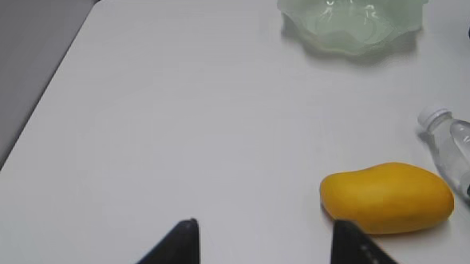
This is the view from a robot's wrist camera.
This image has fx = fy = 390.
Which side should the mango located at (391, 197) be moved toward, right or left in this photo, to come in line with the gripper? Left
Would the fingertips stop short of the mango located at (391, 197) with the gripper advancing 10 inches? Nope
